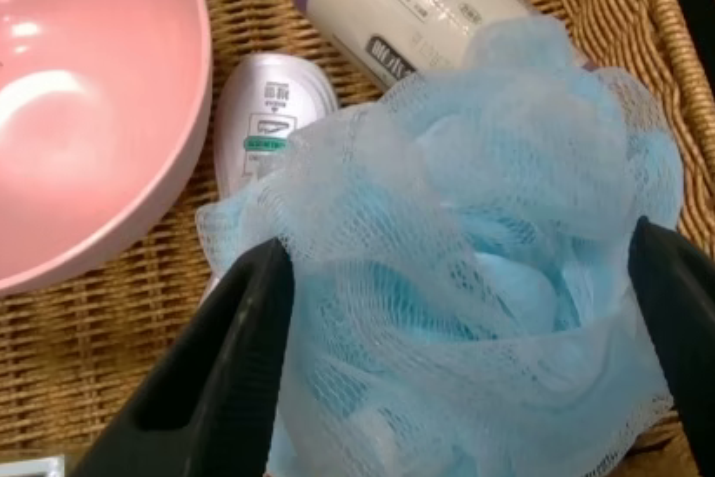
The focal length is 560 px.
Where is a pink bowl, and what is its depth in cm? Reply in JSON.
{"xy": [26, 112], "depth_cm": 22.0}
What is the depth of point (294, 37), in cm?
24.6
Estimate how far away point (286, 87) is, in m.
0.21
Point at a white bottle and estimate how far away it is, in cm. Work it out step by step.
Position in the image: (265, 112)
Edge pixels: (214, 148), (314, 64)
Apparent span = √((314 − 214)² + (148 − 64)²) = 131 px
Real span ≈ 5.1 cm
Distance = focal length × real span ÷ apparent span = 560 × 5.1 ÷ 131 = 21.8 cm
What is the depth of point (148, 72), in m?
0.22
